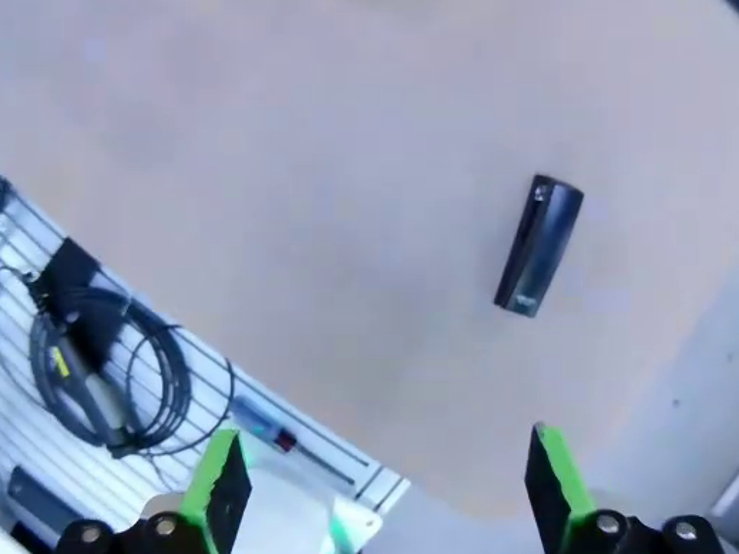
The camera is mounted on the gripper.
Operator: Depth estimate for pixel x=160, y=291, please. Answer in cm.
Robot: 44.6cm
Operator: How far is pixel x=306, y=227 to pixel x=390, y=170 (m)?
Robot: 0.086m
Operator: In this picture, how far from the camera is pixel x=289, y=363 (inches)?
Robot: 17.8in
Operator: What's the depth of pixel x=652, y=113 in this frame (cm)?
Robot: 41.9cm
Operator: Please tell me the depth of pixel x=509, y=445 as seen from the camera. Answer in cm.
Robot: 45.9cm
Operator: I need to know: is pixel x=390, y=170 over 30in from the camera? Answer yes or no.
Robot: no
